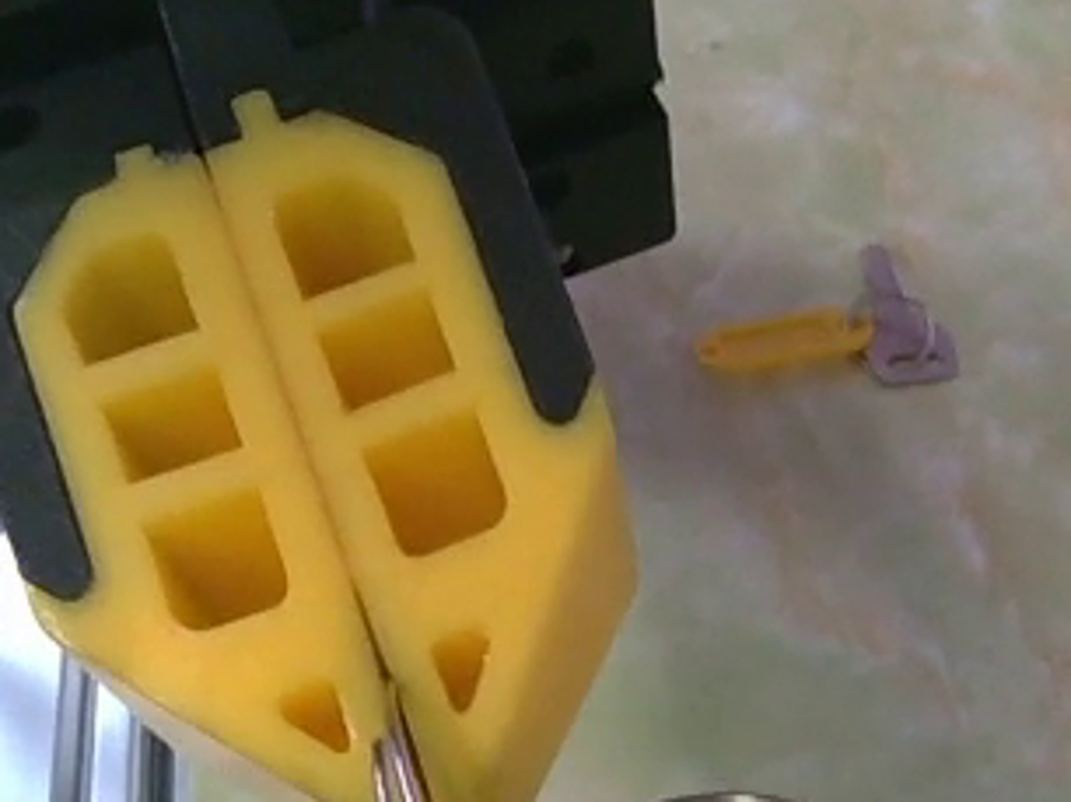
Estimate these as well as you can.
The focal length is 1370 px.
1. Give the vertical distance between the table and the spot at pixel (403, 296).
206 mm
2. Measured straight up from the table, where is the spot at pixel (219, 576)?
191 mm
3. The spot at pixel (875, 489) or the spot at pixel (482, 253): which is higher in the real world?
the spot at pixel (482, 253)
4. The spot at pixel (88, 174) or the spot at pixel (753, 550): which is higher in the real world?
the spot at pixel (88, 174)
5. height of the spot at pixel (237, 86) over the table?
214 mm
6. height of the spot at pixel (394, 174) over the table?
211 mm
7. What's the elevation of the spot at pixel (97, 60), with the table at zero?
211 mm
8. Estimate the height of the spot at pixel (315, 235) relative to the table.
206 mm
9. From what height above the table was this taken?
289 mm
